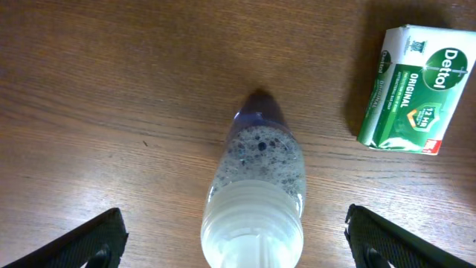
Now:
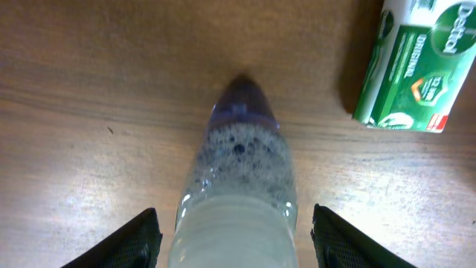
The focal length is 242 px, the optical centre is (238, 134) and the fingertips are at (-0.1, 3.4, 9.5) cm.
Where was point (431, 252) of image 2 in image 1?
out of view
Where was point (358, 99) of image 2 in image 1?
[361, 124]
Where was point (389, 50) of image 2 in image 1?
[387, 84]
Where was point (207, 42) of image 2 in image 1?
[232, 72]
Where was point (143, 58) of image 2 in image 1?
[178, 84]
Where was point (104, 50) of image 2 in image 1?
[146, 77]
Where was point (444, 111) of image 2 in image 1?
[437, 136]
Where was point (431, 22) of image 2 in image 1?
[422, 63]
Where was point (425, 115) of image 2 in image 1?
[420, 140]
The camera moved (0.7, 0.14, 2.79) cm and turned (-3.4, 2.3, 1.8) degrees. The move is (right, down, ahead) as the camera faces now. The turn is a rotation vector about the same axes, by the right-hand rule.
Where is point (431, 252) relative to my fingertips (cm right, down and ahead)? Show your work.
Same point in image 1: out of view, so can't triangulate
Depth by eye: about 23.2 cm
Right of the camera: about 18.7 cm
Down from the camera: about 11.5 cm
From the fingertips = (right, down, depth) - fingertips = (18.7, 11.5, 23.2) - (-0.1, 3.4, 9.5) = (18.8, 8.1, 13.7) cm
If I closed now, would that point be between the fingertips? no
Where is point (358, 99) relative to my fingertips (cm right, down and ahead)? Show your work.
Same point in image 1: (361, 124)
Lens distortion: small
Without the rotation = (361, 124) rotated by (3.4, -2.3, -1.8) degrees = (349, 106)
Disparity in x = 349 - 358 = -9 px, too small to triangulate
Depth by eye: about 17.1 cm
Right of the camera = (x - centre x) * depth / focal length = (358 - 238) * 17.1 / 242 = 8.5 cm
Down from the camera = (y - centre y) * depth / focal length = (99 - 134) * 17.1 / 242 = -2.5 cm
From the fingertips = (right, down, depth) - fingertips = (8.5, -2.5, 17.1) - (-0.1, 3.4, 9.5) = (8.6, -5.9, 7.6) cm
If I closed now, would that point be between the fingertips? no
